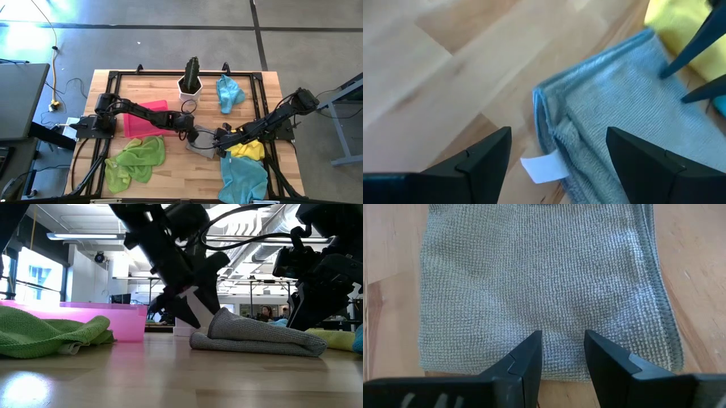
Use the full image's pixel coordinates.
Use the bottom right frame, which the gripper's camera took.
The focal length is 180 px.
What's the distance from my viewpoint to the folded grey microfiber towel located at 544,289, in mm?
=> 125 mm
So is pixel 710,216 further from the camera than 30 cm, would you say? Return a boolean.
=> False
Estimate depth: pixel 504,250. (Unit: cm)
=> 14.1 cm
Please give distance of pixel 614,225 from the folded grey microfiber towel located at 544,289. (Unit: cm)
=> 7.2 cm
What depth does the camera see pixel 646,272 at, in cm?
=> 11.6 cm
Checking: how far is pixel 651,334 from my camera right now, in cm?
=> 10.7 cm
